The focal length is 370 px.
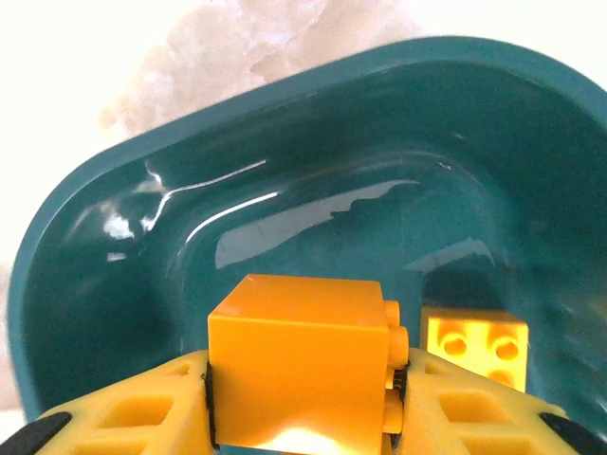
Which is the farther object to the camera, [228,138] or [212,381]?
[228,138]

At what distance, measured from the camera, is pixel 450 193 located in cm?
14.1

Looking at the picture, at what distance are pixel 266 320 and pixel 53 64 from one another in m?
0.176

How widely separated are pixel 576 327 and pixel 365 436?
0.275ft

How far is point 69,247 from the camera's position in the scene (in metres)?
0.108

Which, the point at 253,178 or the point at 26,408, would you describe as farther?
the point at 253,178

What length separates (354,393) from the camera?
71 mm

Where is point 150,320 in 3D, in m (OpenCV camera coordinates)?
(-0.061, 0.035, 0.147)

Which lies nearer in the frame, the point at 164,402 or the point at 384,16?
the point at 164,402

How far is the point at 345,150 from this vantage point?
0.456ft

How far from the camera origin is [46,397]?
0.104 meters

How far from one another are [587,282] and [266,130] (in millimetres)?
98

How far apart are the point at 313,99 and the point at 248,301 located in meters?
0.050

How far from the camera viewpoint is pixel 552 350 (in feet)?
0.425

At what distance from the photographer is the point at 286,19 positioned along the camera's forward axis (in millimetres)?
154

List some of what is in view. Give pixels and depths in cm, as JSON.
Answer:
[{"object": "yellow-orange brick", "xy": [300, 352], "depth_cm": 7.3}]

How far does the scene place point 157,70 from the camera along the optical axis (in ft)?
0.538

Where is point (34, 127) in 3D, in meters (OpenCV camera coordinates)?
(-0.128, -0.049, 0.175)
